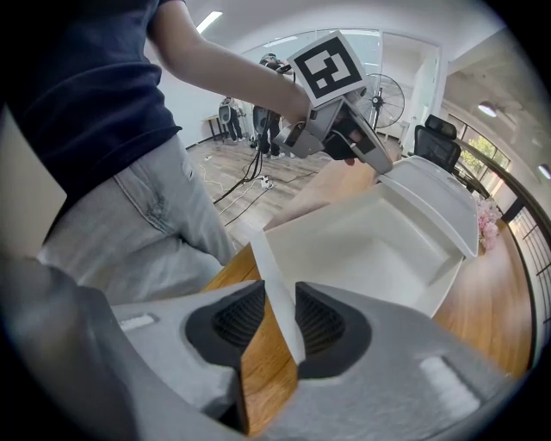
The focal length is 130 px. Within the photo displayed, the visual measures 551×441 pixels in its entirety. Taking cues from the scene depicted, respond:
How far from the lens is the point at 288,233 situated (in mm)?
170

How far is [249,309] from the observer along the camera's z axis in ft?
0.269

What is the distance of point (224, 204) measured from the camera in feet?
4.693

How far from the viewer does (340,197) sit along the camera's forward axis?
26.1cm

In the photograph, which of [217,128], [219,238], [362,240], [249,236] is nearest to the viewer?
[362,240]

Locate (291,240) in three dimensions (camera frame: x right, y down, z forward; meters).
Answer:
(0.018, 0.032, 0.174)

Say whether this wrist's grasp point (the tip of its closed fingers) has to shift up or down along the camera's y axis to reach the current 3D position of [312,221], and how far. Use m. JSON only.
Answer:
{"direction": "up", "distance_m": 0.047}

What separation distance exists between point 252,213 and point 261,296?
125.1cm

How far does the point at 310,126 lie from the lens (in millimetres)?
132

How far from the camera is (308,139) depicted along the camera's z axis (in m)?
0.163

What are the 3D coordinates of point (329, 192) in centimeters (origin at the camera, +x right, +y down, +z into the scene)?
(11.3, -5.6, 27.4)

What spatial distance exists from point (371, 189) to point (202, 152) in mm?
3674

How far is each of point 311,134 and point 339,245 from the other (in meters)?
0.154

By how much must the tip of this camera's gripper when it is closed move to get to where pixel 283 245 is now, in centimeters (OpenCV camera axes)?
(1.4, -1.5, 6.6)

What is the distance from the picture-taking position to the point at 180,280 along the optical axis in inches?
9.74

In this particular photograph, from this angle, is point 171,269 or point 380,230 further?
point 171,269

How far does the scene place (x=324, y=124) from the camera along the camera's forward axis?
0.123 metres

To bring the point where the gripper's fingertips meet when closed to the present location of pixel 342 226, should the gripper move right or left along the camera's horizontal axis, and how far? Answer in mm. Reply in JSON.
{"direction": "right", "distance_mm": 101}

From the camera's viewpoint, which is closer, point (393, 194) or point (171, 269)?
point (393, 194)

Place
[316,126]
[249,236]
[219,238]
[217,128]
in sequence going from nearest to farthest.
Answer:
[316,126]
[219,238]
[249,236]
[217,128]

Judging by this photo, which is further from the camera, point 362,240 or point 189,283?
point 189,283

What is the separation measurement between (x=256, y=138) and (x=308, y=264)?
119.47 inches

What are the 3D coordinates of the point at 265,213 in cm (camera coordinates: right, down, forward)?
(-13.1, -4.5, 131.0)

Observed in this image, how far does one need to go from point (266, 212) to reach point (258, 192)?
1.155ft

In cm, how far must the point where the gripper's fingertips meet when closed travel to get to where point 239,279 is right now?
8.8

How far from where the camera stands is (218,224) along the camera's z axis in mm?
418

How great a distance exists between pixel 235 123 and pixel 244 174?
191.6 cm
